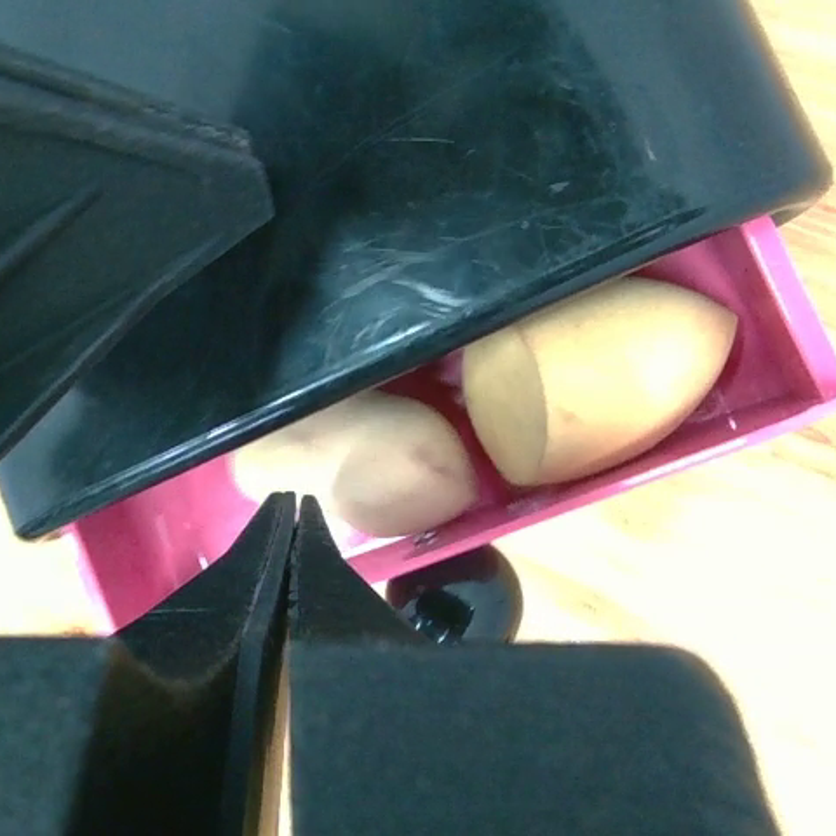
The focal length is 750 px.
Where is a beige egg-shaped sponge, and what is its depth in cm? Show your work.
Pixel: (593, 375)
Edges: (475, 432), (736, 320)
Size in the image = √((736 − 475)² + (432 − 320)²) = 284 px
Physical size ≈ 5.6 cm
Depth = focal length × physical size ÷ size in the image = 750 × 5.6 ÷ 284 = 14.8 cm
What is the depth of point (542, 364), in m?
0.139
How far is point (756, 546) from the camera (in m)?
0.281
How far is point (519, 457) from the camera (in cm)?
15.2
